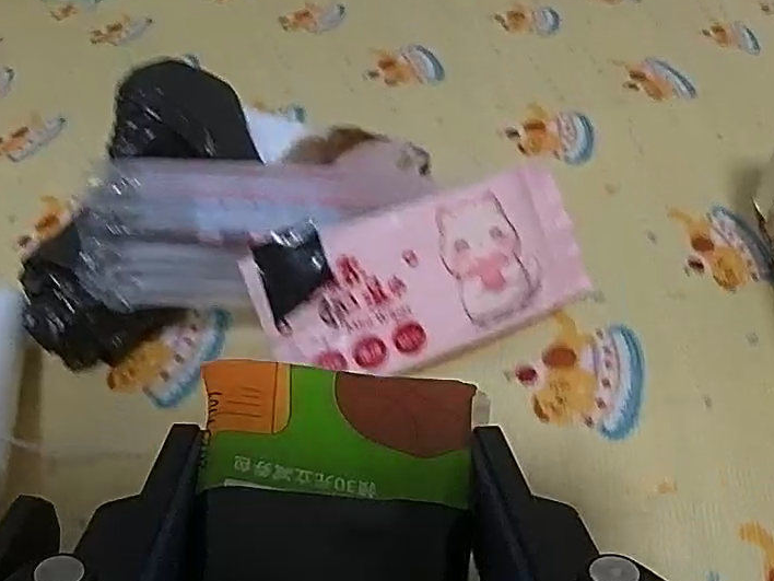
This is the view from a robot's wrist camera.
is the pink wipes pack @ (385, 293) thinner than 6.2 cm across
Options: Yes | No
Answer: Yes
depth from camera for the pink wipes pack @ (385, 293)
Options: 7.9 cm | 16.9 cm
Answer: 16.9 cm
